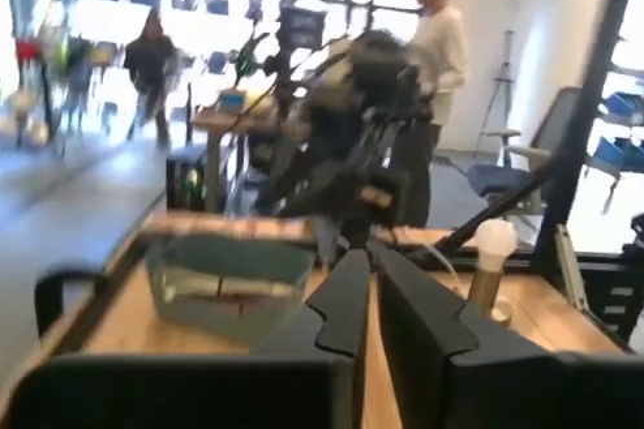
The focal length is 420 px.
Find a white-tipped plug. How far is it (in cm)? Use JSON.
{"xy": [496, 235], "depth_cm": 59.9}
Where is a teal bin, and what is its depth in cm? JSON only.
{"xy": [263, 261], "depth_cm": 62.1}
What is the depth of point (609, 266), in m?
0.81
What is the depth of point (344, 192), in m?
0.41
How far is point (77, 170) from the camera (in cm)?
341.4
